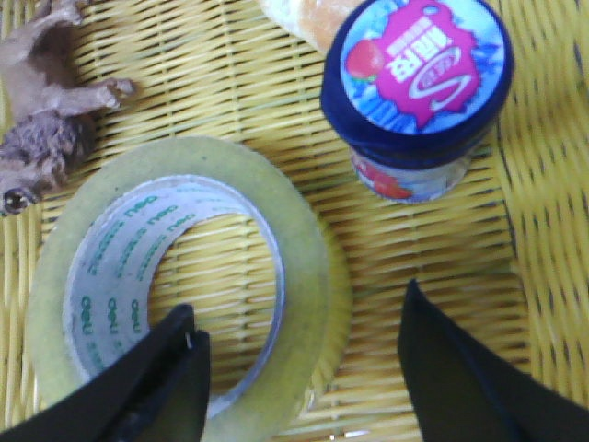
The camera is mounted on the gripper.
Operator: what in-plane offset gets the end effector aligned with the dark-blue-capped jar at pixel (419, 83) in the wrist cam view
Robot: Right 3.0 cm; up 6.0 cm.
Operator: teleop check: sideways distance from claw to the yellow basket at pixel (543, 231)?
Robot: Right 8.7 cm.
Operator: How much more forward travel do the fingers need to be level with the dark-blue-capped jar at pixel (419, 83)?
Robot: Around 2.3 cm.
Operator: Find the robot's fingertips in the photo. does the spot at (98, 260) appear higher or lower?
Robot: Higher.
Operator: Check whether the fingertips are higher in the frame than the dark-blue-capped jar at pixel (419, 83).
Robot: No.
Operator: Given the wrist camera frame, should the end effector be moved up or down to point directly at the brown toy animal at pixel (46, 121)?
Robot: Up.
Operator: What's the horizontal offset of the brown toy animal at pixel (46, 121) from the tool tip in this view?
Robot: Left 11.4 cm.
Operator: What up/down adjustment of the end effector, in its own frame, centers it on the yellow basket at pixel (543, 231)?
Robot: Up 0.6 cm.
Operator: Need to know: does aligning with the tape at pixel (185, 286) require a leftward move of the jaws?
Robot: Yes.
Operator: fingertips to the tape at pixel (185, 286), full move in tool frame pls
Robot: Left 5.2 cm; down 3.4 cm; forward 8.3 cm.
